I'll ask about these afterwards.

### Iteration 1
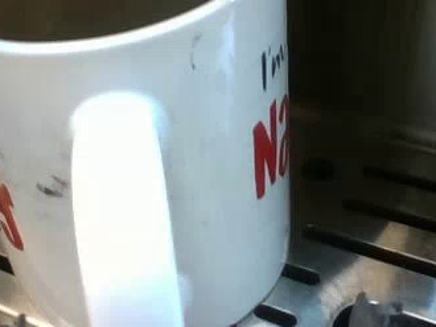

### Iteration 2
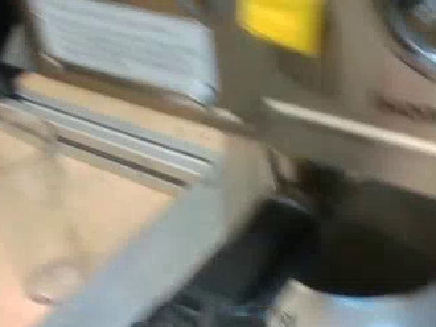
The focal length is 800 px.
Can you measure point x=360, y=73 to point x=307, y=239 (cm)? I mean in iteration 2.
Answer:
7 cm
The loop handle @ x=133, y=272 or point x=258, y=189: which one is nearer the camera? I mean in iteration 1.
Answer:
the loop handle @ x=133, y=272
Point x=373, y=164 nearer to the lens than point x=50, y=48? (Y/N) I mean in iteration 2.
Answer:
Y
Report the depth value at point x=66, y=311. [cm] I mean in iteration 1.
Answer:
21 cm
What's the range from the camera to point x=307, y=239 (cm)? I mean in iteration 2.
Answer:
26 cm
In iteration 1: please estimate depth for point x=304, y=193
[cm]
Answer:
25 cm
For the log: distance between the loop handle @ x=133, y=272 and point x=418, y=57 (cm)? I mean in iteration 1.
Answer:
14 cm
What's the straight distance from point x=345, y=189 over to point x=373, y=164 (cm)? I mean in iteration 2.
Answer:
6 cm
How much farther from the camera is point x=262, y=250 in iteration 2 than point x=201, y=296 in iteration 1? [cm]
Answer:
5 cm
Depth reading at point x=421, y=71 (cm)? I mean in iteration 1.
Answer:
25 cm
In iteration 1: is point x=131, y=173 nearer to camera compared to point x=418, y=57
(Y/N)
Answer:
Y
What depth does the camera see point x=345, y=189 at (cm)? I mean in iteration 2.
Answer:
28 cm
